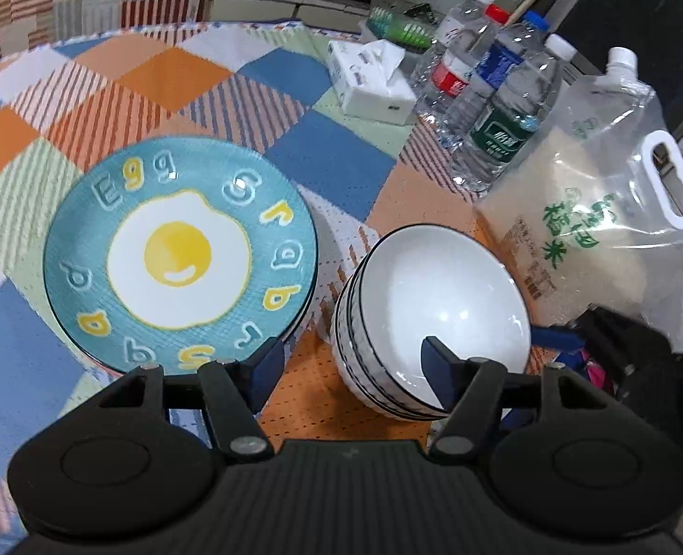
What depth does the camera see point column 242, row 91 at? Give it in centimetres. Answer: Looks like 38.6 centimetres.
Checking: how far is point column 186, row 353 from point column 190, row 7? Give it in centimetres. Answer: Approximately 127.6 centimetres.
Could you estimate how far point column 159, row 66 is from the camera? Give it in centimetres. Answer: The depth is 36.5 centimetres.
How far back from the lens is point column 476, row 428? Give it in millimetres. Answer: About 66 millimetres from the camera.
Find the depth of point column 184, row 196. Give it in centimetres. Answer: That's 26.2 centimetres.
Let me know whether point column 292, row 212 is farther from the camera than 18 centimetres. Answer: yes
